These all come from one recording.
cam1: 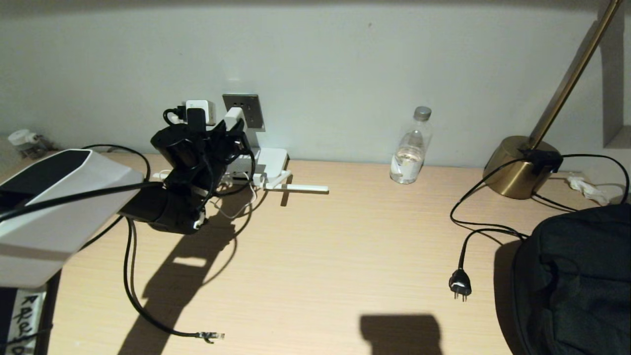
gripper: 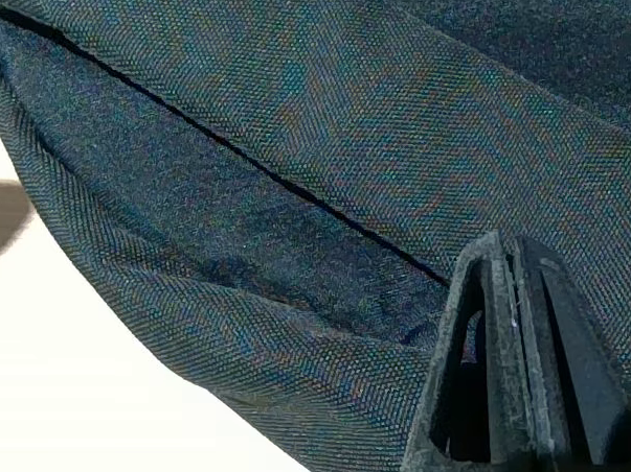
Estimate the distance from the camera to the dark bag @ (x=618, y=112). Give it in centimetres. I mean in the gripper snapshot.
11.8
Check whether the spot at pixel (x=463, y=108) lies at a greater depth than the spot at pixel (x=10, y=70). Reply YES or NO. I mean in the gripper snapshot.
NO
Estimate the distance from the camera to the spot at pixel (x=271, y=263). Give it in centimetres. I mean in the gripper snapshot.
13.0
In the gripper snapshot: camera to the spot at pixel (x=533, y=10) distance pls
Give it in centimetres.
13.1
